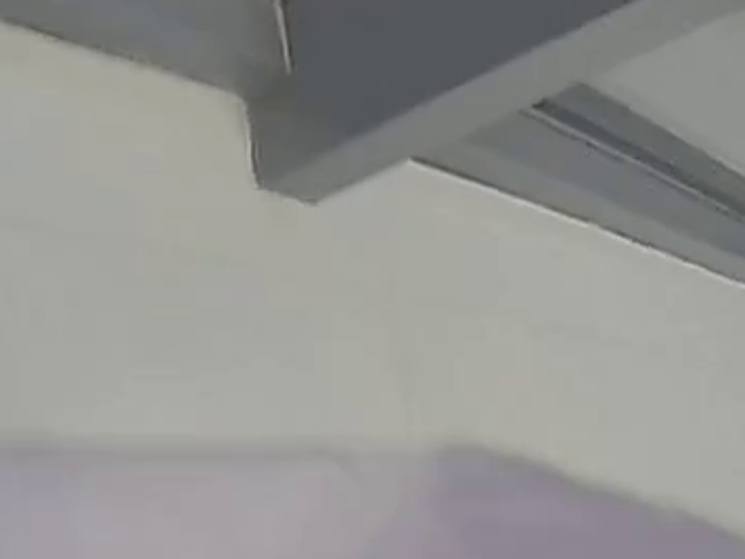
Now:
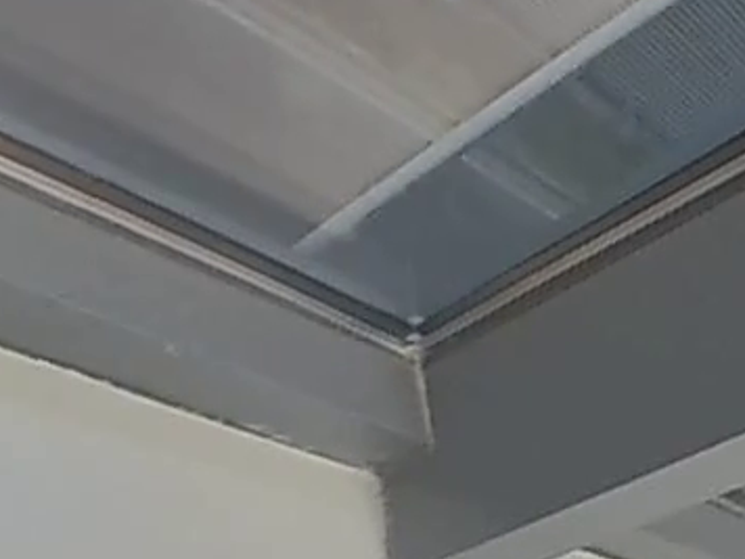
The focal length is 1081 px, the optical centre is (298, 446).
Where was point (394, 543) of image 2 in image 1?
[260, 156]
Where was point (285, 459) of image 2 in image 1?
[163, 85]
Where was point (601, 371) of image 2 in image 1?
out of view
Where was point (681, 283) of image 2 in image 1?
out of view
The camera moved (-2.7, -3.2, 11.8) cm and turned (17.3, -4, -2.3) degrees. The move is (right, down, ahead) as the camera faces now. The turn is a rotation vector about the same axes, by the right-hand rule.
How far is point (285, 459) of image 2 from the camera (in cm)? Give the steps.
Match in image 1: (163, 85)
Lens distortion: too large to triangulate
Depth ≈ 67.6 cm
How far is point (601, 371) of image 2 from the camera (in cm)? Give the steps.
Match in image 1: out of view, so can't triangulate
Depth ≈ 60.6 cm
